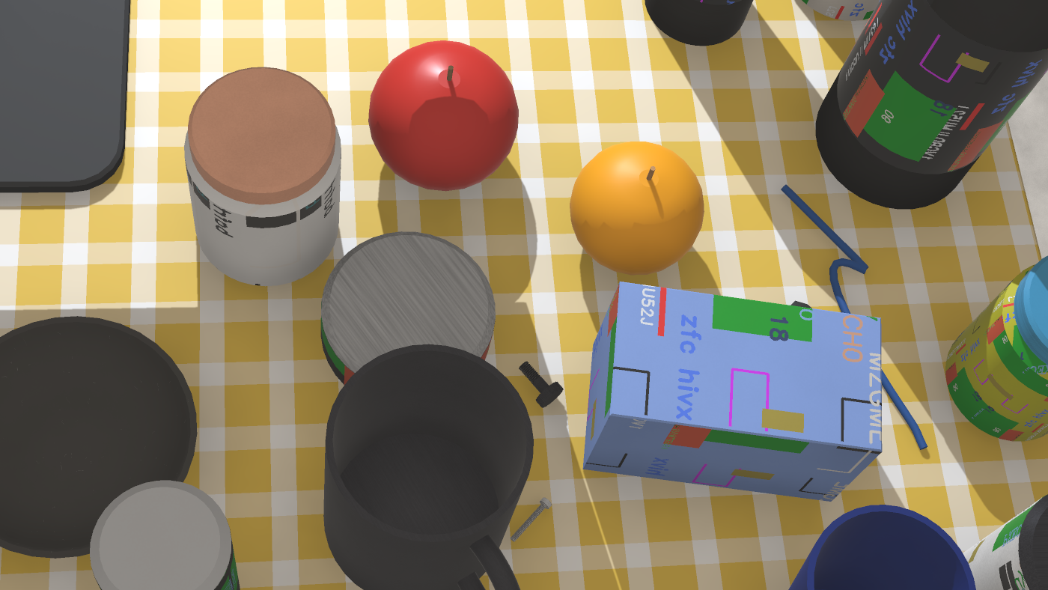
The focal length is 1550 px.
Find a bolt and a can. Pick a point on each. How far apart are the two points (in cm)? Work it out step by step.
Bolt: pixel (531, 518), depth ~ 74.5 cm
Can: pixel (403, 301), depth ~ 75.0 cm
Difference across the image ~ 12.2 cm
Depth difference = 75.0 - 74.5 = 0.5 cm
Distance = sqrt(difference across the image**2 + depth difference**2) = sqrt(12.2**2 + 0.5**2) = 12.2 cm
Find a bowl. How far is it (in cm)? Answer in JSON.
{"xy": [84, 428], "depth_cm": 73.6}
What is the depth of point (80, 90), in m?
0.805
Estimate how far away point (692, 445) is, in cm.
71.7
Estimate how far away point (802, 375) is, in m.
0.713
